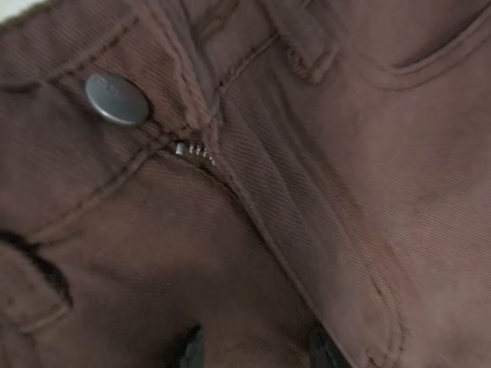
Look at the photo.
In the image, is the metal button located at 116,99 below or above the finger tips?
The metal button located at 116,99 appears above the finger tips in the image.

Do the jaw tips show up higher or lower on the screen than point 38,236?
In the image, the jaw tips appear lower than point 38,236.

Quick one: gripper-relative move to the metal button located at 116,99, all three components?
It's 44 millimetres left, 79 millimetres up and 22 millimetres forward.

